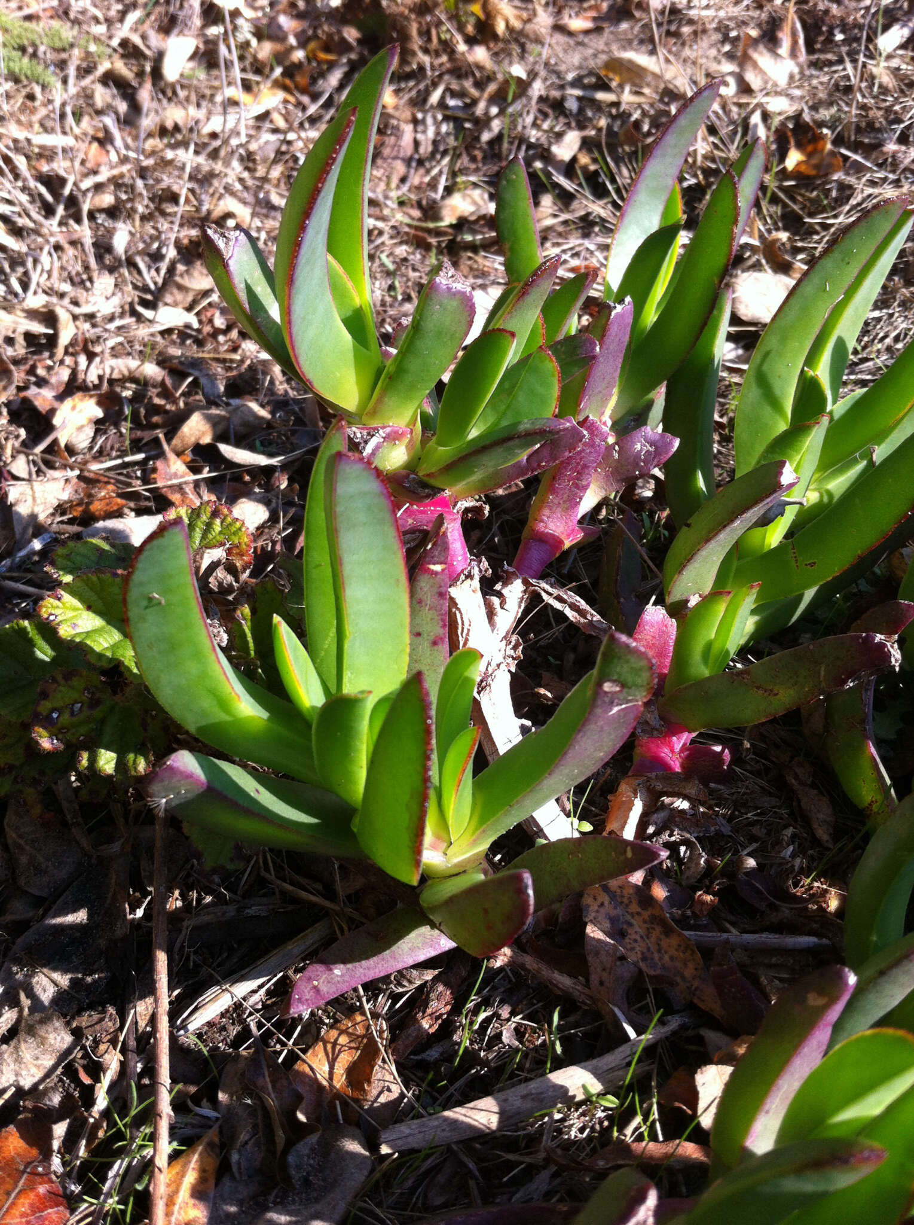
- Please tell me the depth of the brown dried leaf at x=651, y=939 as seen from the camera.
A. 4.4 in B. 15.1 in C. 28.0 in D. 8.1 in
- B
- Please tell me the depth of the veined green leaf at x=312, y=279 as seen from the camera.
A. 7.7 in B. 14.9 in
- B
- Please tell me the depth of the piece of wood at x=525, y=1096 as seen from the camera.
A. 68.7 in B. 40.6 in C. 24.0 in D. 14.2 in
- D
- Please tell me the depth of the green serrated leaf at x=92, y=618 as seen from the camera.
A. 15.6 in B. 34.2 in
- A
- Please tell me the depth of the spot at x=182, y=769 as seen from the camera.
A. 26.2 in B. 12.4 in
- B
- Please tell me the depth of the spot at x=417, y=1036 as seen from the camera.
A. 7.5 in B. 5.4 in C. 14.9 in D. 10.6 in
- C
